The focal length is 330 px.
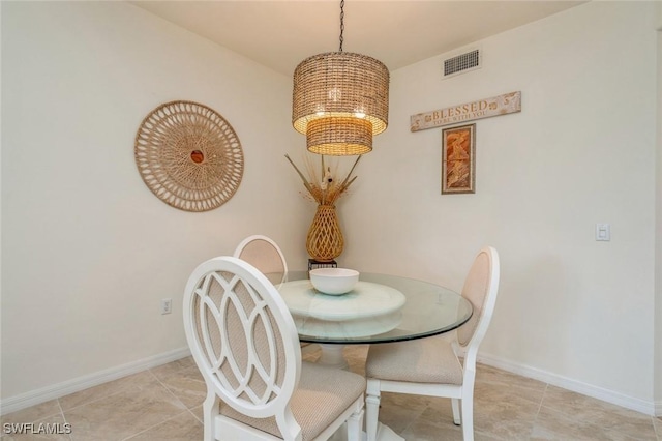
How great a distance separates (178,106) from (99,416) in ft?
6.46

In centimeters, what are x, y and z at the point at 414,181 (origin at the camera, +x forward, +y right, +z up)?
(279, 71, 33)

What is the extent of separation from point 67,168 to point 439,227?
8.36ft

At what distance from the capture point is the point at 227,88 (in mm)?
2672

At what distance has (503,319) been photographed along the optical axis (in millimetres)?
2334

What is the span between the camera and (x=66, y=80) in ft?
6.20

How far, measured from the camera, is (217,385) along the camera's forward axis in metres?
1.06

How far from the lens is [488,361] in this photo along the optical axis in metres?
2.38

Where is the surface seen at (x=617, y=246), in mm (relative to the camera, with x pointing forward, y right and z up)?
(1894, 1665, -154)

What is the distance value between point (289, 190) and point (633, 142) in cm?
253

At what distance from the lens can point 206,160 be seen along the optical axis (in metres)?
2.50

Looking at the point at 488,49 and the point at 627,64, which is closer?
the point at 627,64

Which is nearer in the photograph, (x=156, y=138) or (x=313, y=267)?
(x=156, y=138)

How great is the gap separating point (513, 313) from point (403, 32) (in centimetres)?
216

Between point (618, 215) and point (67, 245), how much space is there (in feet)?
10.5

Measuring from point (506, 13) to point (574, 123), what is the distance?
0.84 metres

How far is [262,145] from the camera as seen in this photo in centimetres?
295

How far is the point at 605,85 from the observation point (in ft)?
6.35

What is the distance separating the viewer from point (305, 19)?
2.22 metres

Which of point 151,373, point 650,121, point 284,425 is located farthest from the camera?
point 151,373

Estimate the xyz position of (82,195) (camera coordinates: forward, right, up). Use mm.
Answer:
(1949, -1491, 152)

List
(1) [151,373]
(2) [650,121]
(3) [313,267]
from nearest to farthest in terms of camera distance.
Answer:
(2) [650,121]
(1) [151,373]
(3) [313,267]

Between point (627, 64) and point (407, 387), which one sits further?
point (627, 64)
